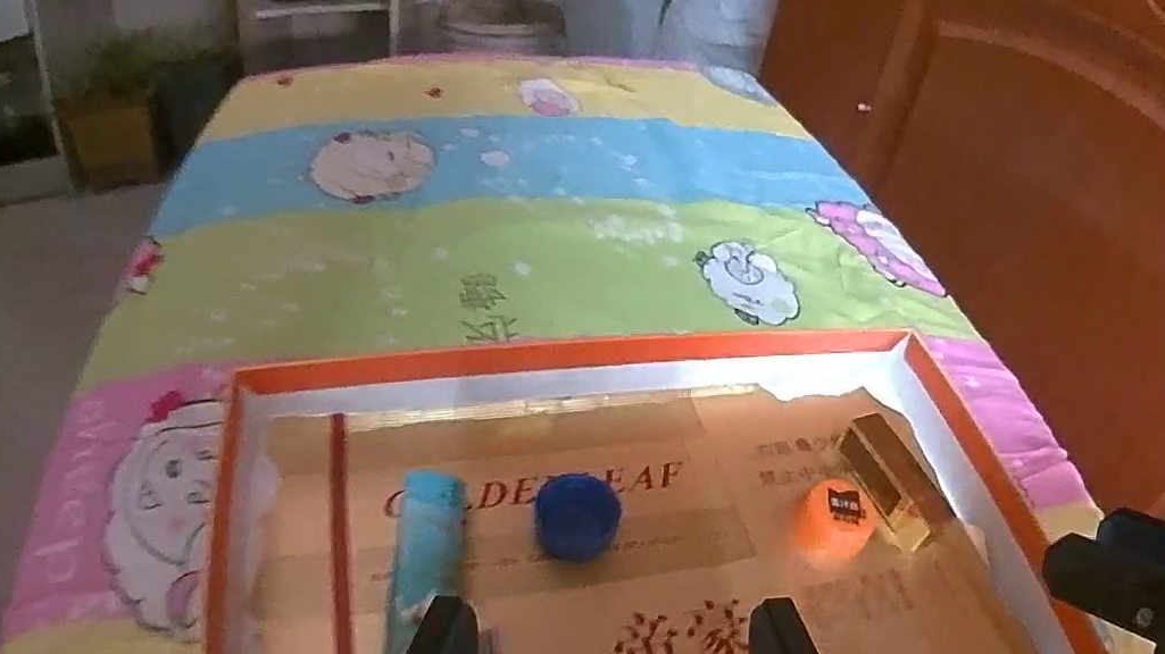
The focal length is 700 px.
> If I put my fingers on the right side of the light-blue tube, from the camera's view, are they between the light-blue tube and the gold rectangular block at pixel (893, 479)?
Yes
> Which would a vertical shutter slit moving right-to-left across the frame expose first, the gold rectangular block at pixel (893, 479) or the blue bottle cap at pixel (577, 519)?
The gold rectangular block
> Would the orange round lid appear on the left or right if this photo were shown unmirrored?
Right
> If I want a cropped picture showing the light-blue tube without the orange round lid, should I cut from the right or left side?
Right
